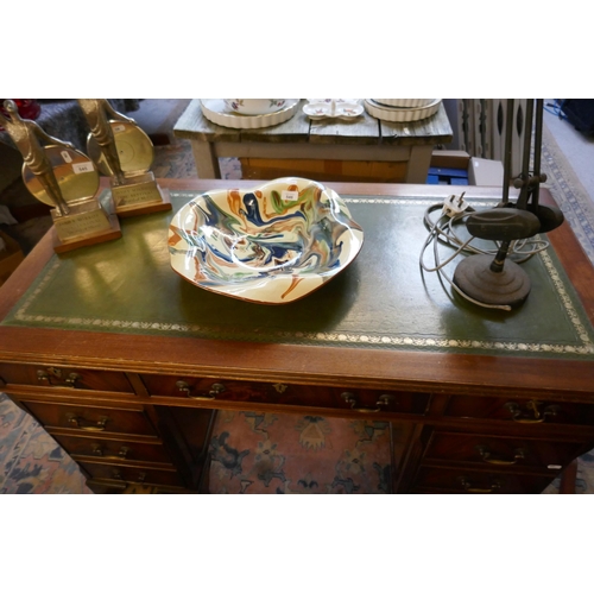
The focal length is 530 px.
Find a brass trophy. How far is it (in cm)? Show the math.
Location: (124, 159)
Opposite edges: (93, 99), (150, 212)
Span in the image = √((150 − 93)² + (212 − 99)²) = 127 px
Actual span ≈ 27.0 cm
Distance = focal length × actual span / span in the image = 530 × 27.0 / 127 = 112.7 cm
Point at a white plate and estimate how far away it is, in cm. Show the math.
Location: (245, 121)
Opposite edges: (202, 112), (292, 115)
Span in the image = √((292 − 202)² + (115 − 112)²) = 90 px
Actual span ≈ 27.1 cm
Distance = focal length × actual span / span in the image = 530 × 27.1 / 90 = 159.6 cm
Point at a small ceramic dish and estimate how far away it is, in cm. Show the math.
Location: (265, 239)
Opposite edges: (170, 248), (362, 232)
Span in the image = √((362 − 170)² + (248 − 232)²) = 193 px
Actual span ≈ 38.2 cm
Distance = focal length × actual span / span in the image = 530 × 38.2 / 193 = 104.9 cm
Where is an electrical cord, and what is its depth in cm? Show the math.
Location: (465, 245)
Opposite edges: (424, 223), (522, 263)
Span in the image = √((522 − 424)² + (263 − 223)²) = 106 px
Actual span ≈ 21.0 cm
Distance = focal length × actual span / span in the image = 530 × 21.0 / 106 = 105.0 cm
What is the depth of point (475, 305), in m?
0.933
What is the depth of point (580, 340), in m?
0.880
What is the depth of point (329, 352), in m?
0.881
